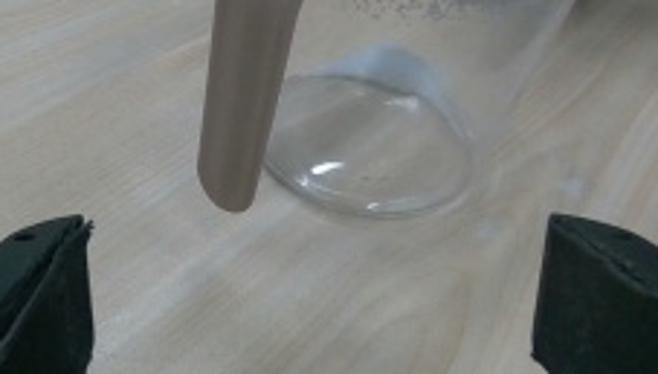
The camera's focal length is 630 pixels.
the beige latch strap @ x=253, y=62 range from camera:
12 centimeters
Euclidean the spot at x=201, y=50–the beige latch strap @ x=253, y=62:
11 centimeters
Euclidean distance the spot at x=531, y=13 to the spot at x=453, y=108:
3 centimeters
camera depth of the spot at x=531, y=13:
15 centimeters
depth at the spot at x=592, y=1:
30 centimeters
